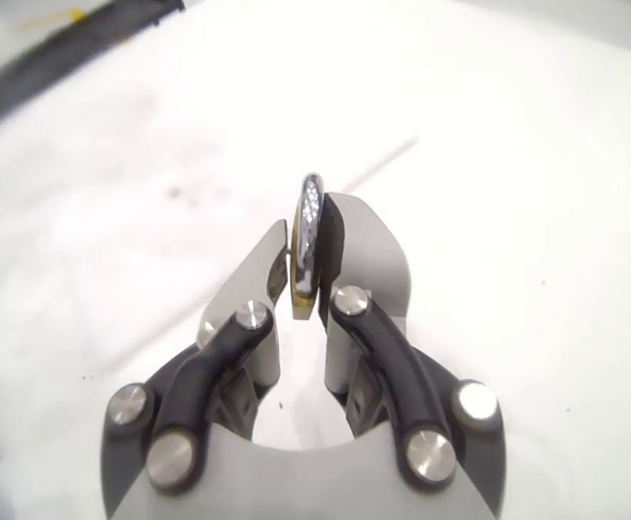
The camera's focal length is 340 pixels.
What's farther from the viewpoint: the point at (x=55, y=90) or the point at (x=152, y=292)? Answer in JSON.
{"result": "point at (x=55, y=90)"}

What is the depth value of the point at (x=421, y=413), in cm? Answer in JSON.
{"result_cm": 6.7}

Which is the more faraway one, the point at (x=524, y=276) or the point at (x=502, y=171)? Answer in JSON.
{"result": "point at (x=502, y=171)"}

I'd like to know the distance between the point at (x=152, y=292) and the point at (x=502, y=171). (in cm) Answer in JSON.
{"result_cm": 27.9}

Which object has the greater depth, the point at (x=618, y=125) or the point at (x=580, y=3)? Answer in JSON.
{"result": "point at (x=580, y=3)"}

